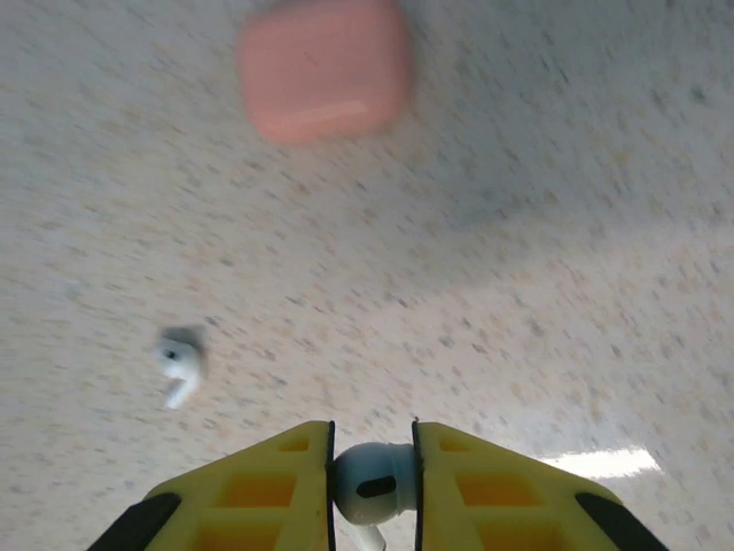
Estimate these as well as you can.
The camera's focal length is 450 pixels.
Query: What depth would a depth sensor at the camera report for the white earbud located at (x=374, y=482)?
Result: 8.5 cm.
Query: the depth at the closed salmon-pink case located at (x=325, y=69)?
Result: 14.2 cm.
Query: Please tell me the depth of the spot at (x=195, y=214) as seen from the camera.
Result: 18.4 cm.
